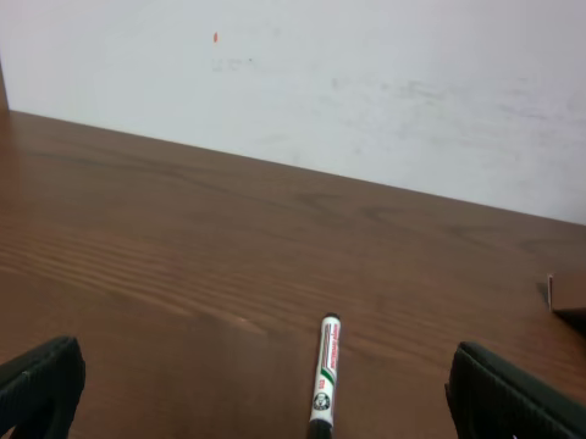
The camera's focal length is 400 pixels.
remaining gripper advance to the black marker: 10.2 cm
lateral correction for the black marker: 3.8 cm right
